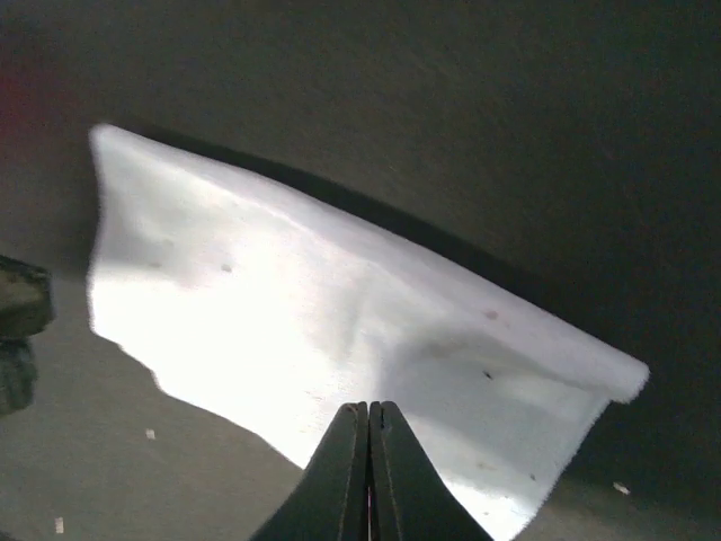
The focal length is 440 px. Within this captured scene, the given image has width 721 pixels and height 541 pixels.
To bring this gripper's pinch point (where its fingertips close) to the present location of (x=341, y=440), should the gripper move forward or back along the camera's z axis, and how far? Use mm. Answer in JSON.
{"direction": "back", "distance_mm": 19}

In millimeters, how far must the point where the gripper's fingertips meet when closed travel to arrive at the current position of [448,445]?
24

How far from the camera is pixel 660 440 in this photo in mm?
94

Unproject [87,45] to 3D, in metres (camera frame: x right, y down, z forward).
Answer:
(-0.077, -0.065, 0.126)

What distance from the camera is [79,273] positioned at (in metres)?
0.139

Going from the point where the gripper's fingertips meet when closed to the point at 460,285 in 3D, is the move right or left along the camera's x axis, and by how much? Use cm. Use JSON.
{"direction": "right", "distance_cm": 2.0}

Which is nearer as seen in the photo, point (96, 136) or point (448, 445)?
point (448, 445)

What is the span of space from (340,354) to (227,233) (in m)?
0.043

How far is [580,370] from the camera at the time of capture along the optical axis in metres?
0.094

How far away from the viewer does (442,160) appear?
0.327 ft

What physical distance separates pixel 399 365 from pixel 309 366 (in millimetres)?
25

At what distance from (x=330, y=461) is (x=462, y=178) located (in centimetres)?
6.5

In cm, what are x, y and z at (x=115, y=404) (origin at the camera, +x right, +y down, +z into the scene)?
(-7.8, 4.3, 14.2)

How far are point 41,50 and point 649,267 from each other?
17.3cm

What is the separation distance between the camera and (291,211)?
0.108m

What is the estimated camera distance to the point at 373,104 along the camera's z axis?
0.336ft

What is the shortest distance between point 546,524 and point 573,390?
3.5cm

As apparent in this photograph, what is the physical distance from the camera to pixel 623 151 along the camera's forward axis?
0.088 meters

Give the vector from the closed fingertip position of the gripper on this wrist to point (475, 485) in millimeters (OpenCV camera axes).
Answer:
(26, 18, 10)

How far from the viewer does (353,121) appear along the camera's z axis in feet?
0.343

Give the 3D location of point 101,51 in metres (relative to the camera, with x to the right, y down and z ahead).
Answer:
(-0.072, -0.063, 0.124)

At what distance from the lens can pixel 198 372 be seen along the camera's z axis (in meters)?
0.129

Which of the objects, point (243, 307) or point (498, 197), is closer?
point (498, 197)

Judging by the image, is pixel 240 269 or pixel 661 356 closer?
pixel 661 356

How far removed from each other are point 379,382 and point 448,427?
0.020 meters
